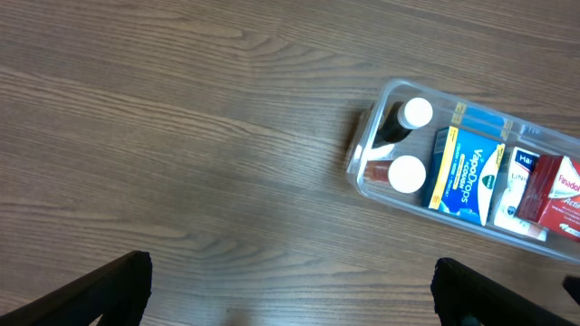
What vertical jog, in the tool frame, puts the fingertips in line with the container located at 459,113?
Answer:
The gripper should go 2.9 centimeters down.
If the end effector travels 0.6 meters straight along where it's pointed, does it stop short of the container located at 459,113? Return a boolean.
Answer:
False
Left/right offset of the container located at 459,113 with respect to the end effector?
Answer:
Maybe 20.4 centimeters right.
